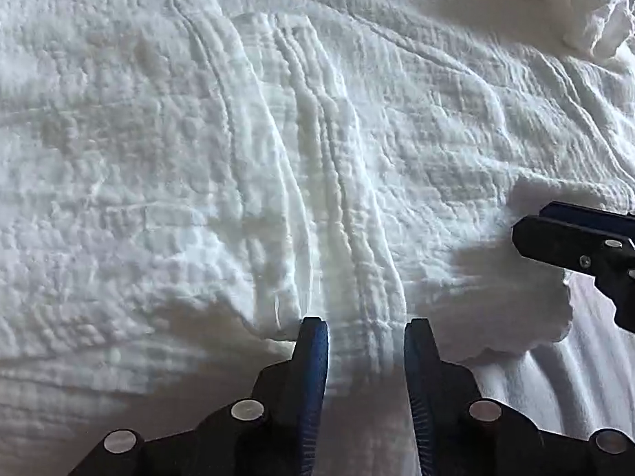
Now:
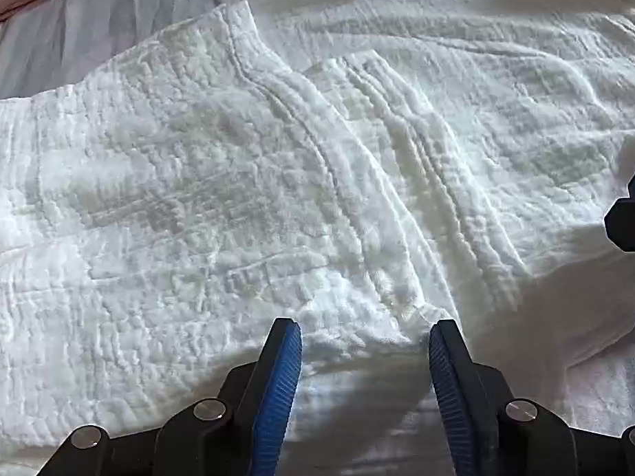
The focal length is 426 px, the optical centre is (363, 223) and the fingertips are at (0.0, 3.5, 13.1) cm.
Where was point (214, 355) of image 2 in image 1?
[74, 292]
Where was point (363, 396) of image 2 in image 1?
[212, 364]
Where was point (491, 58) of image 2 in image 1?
[417, 60]
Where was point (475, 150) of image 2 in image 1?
[374, 145]
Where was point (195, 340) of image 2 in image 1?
[61, 272]
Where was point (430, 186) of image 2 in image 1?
[322, 170]
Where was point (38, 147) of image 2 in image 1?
out of view
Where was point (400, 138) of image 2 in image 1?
[307, 115]
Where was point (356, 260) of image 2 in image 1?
[234, 225]
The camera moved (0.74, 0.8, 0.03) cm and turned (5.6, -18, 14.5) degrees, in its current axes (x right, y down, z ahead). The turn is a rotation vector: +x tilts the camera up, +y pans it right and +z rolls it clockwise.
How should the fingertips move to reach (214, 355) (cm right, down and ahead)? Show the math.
In image 1: (74, 292)
Lens distortion: too large to triangulate
Estimated depth: about 13.5 cm
Right of the camera: about -5.1 cm
Down from the camera: about 4.6 cm
From the fingertips = (right, down, depth) - fingertips = (-5.1, 4.6, 13.5) - (0.0, 3.5, 13.1) = (-5.1, 1.1, 0.4) cm
Between the fingers? no
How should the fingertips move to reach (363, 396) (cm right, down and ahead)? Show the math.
In image 1: (212, 364)
Lens distortion: too large to triangulate
Estimated depth: about 12.8 cm
Right of the camera: about 0.0 cm
Down from the camera: about 5.5 cm
From the fingertips = (right, down, depth) - fingertips = (0.0, 5.5, 12.8) - (0.0, 3.5, 13.1) = (0.0, 2.0, -0.3) cm
Between the fingers? no
